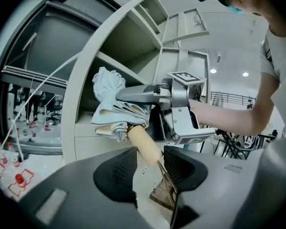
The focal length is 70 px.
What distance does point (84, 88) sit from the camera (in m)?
0.42

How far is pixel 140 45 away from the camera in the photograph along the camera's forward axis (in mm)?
330

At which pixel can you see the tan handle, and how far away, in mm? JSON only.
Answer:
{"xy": [144, 144], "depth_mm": 103}

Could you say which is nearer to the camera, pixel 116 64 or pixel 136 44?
pixel 116 64

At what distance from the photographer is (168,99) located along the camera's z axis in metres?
0.13

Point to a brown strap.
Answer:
[166,186]

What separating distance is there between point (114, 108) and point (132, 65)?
486 millimetres

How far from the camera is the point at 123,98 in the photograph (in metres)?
0.14

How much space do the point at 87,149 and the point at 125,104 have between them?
0.496 feet

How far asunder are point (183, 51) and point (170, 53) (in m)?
0.07

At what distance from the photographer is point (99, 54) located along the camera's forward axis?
0.561 ft

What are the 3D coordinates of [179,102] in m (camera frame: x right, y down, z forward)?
(0.059, -0.018, 0.107)

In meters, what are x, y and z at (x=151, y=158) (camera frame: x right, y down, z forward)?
(0.013, 0.069, 0.104)

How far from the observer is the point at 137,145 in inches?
4.23

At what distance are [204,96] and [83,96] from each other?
68.7 cm

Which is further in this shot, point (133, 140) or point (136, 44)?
point (136, 44)

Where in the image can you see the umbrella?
(110, 108)

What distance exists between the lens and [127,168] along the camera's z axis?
0.08 m

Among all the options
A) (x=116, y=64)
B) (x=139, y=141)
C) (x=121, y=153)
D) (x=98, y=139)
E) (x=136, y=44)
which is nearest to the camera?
(x=121, y=153)

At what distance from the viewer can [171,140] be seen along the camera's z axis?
0.13 metres
